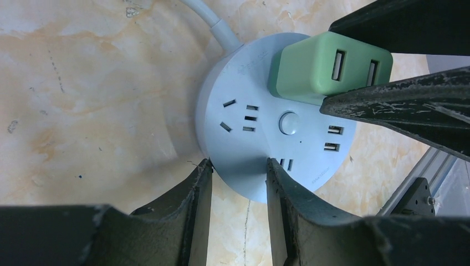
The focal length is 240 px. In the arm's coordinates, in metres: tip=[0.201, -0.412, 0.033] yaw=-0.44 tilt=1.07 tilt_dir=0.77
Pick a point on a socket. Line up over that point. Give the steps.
Socket: at (249, 144)
Going straight down, the gripper lands at: (238, 164)
Offset right in the picture ≈ 0.002 m
Offset up in the picture ≈ 0.012 m
Picture right, in the arm's axes = (cos(yaw), sin(yaw)) = (cos(-0.44), sin(-0.44)) = (0.905, -0.426)
Picture up, in the arm's axes = (-sin(yaw), cos(yaw)) = (0.426, 0.905)
Move = offset right × picture right + offset up × picture up = 0.002 × (0.905, -0.426) + 0.012 × (0.426, 0.905) = (0.007, 0.010) m
Target = tip + move = (0.201, -0.412) + (0.007, 0.010) = (0.208, -0.402) m
Distance to move = √(0.007² + 0.010²) = 0.012 m
Lined up before the move (within 0.02 m)? 0.012 < 0.02, so yes
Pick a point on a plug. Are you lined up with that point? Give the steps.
Plug: at (310, 68)
Going straight down, the gripper lands at: (238, 164)
Offset right in the picture ≈ -0.005 m (measured in the arm's xy plane; from this camera angle, the point appears right of the landing spot)
Offset up in the picture ≈ 0.041 m
Picture right, in the arm's axes = (cos(yaw), sin(yaw)) = (cos(-0.44), sin(-0.44)) = (0.905, -0.426)
Picture up, in the arm's axes = (-sin(yaw), cos(yaw)) = (0.426, 0.905)
Move = offset right × picture right + offset up × picture up = -0.005 × (0.905, -0.426) + 0.041 × (0.426, 0.905) = (0.013, 0.039) m
Target = tip + move = (0.201, -0.412) + (0.013, 0.039) = (0.214, -0.373) m
Distance to move = √(0.013² + 0.039²) = 0.041 m
Lined up (within 0.02 m)? 0.041 ≥ 0.02, so no
